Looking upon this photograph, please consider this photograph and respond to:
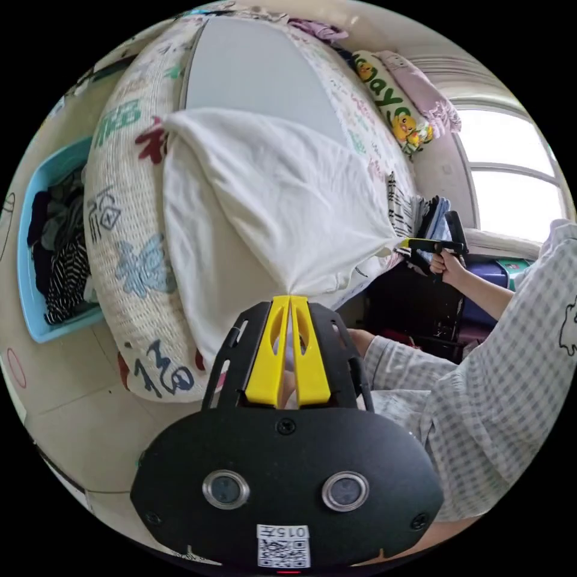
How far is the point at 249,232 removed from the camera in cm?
21.2

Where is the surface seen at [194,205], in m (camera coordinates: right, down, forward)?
(-0.122, -0.113, 0.177)

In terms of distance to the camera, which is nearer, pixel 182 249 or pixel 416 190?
pixel 182 249

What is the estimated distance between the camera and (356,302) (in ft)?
4.464

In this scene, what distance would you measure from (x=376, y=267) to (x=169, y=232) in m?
0.533

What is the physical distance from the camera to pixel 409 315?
1.089 meters

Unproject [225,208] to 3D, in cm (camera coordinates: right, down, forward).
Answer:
(-8.6, -11.4, 19.8)

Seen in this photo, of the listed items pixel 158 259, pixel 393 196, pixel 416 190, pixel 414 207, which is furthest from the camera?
pixel 416 190

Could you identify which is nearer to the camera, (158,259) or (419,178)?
(158,259)

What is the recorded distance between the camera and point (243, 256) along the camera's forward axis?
8.74 inches

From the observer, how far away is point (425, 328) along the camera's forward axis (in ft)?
3.325

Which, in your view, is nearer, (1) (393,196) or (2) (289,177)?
(2) (289,177)

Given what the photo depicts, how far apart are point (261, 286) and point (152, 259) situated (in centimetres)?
15.1

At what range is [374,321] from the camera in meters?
1.320

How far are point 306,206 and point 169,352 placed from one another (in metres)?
0.312

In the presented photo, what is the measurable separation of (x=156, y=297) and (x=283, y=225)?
0.676 feet

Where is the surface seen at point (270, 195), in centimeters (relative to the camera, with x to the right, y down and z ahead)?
(-3.1, -15.5, 23.6)

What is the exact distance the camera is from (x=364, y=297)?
1398 millimetres

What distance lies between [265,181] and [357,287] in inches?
13.17

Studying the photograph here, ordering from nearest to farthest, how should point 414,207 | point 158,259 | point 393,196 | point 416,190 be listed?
point 158,259 < point 393,196 < point 414,207 < point 416,190

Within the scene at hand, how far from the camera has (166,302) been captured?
0.578 feet

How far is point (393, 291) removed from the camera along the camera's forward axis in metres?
1.150

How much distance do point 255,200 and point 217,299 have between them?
0.149 meters
